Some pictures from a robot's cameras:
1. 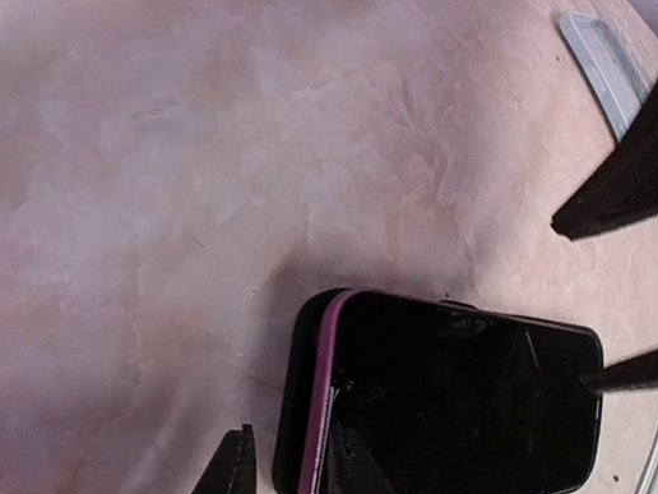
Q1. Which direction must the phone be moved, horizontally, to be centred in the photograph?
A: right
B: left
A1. B

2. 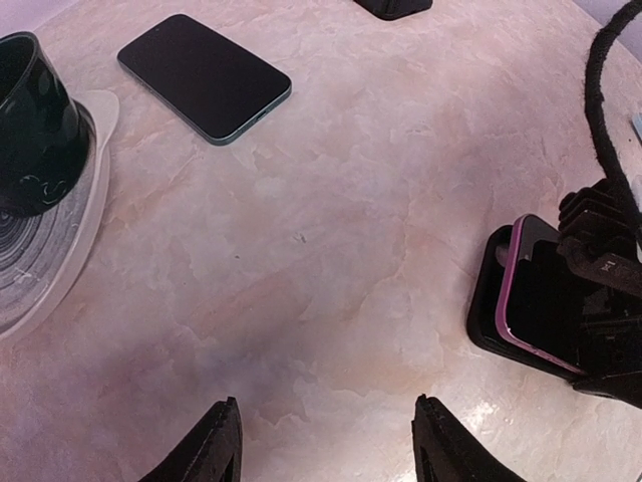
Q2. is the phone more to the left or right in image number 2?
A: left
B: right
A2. A

